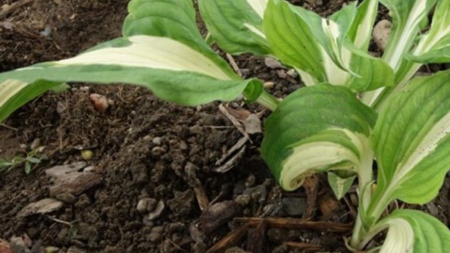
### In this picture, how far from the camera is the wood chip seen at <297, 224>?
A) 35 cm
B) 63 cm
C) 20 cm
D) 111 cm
B) 63 cm

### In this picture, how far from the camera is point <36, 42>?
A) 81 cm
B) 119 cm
A) 81 cm

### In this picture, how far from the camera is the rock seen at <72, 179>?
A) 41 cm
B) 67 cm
B) 67 cm

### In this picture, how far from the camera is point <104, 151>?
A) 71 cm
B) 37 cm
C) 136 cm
A) 71 cm

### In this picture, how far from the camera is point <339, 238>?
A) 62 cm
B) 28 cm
A) 62 cm

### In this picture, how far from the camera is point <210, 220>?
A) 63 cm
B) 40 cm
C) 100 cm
A) 63 cm

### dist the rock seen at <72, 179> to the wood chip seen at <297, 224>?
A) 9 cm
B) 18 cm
B) 18 cm

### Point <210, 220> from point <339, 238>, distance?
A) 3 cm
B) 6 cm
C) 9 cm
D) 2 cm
C) 9 cm

